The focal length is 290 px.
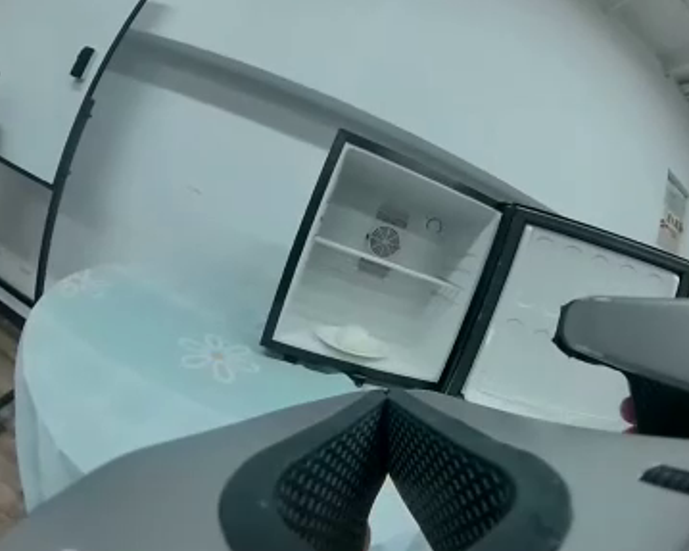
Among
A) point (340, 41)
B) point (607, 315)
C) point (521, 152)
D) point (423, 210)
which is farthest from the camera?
point (521, 152)

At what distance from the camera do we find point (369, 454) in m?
0.10

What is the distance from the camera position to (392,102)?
3.079ft

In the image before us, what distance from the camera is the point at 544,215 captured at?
481 mm

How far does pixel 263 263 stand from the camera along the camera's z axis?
1129 millimetres

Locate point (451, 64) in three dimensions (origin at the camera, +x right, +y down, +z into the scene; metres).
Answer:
(0.408, -0.844, 0.920)

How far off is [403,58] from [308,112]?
43.2 centimetres

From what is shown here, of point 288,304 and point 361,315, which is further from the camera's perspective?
point 361,315

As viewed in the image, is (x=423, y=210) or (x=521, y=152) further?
(x=521, y=152)

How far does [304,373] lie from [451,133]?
974 millimetres

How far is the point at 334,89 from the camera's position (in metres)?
0.91

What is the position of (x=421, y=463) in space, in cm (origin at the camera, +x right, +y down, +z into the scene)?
(2.3, 6.2, 8.5)

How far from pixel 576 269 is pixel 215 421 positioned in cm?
65.8

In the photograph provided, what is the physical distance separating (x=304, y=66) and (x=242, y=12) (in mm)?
340

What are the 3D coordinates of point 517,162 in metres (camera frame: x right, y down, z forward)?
(0.721, -0.473, 1.022)

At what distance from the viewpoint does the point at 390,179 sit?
0.61m

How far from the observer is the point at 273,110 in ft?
3.40

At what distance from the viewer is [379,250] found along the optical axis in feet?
2.48

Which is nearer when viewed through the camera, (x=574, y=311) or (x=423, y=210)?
(x=574, y=311)

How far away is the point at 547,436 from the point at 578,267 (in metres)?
0.54

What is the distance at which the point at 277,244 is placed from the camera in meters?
1.12

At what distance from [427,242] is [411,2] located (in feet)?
3.33

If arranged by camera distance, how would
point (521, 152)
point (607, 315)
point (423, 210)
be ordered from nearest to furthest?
point (607, 315) < point (423, 210) < point (521, 152)
